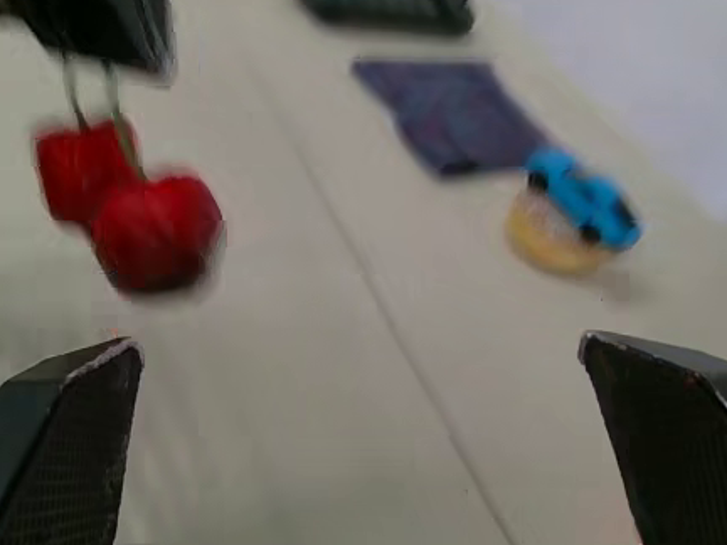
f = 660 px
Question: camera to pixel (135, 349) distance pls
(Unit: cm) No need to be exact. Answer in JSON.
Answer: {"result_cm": 10}

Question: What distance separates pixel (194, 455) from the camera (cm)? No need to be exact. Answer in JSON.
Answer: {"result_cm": 32}

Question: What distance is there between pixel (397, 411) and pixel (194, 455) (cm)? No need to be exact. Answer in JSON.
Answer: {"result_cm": 12}

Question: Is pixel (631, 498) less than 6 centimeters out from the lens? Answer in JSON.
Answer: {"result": false}

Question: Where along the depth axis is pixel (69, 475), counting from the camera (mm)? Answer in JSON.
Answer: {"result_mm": 69}

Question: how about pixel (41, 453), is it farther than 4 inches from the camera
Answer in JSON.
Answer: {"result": false}

